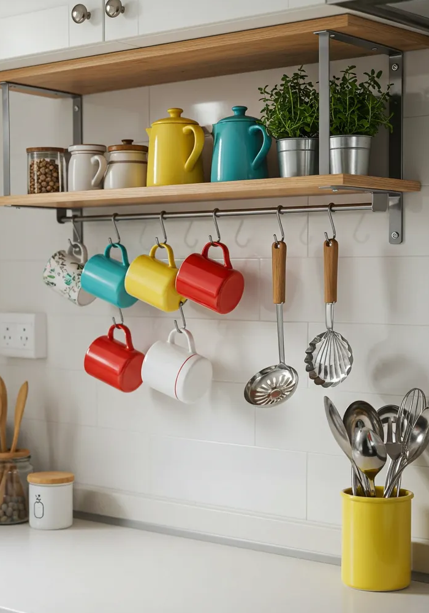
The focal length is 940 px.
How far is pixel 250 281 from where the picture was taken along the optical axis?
6.30 ft

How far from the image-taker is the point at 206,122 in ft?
6.41

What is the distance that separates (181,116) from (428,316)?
2.25 ft

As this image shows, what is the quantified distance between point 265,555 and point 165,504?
0.28m

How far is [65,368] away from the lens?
2.24 m

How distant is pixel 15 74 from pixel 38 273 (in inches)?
21.0

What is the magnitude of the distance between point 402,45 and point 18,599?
3.83 ft

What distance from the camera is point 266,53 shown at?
67.5 inches

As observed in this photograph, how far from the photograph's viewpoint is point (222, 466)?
1.97m

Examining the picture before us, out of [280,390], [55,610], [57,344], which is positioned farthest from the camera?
[57,344]

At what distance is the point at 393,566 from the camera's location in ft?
5.25

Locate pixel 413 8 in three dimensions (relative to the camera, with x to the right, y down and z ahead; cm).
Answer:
(30, -45, 144)

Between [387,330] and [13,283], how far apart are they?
3.37ft

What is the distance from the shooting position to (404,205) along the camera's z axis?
5.64ft

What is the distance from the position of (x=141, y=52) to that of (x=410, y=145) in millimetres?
522

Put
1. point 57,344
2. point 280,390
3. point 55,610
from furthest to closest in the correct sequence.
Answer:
1. point 57,344
2. point 280,390
3. point 55,610

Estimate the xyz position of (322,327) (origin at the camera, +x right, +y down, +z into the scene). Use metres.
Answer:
(0.21, 0.04, 1.83)

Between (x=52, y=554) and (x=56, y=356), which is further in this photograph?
(x=56, y=356)

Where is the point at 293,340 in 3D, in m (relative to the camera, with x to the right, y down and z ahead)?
(0.16, 0.07, 1.87)

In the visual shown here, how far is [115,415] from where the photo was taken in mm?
2153

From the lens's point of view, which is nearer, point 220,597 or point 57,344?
point 220,597

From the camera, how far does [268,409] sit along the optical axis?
1.91 metres
